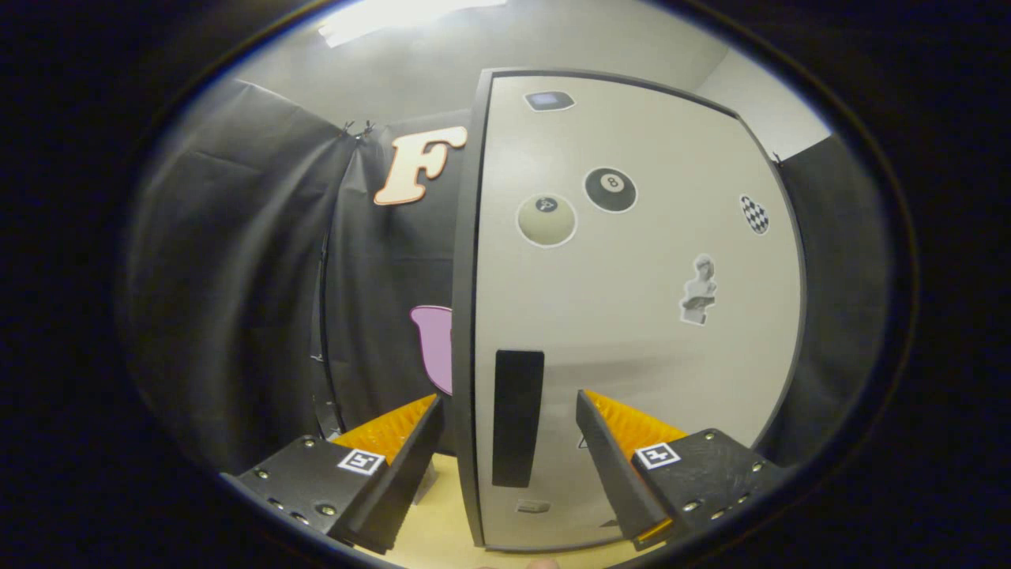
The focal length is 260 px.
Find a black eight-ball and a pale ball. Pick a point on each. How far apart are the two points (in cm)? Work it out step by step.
Black eight-ball: pixel (610, 190), depth ≈ 18.1 cm
Pale ball: pixel (546, 220), depth ≈ 18.6 cm
Offset across the image ≈ 6.2 cm
Depth offset = 18.6 − 18.1 = 0.5 cm
Distance = √(offset across the image² + depth offset²) = √(6.2² + 0.5²) = 6.2 cm
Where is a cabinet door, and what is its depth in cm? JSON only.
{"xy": [632, 316], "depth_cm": 17.7}
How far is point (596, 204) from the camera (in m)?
0.182
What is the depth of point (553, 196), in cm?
18.6
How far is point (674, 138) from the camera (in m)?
0.175
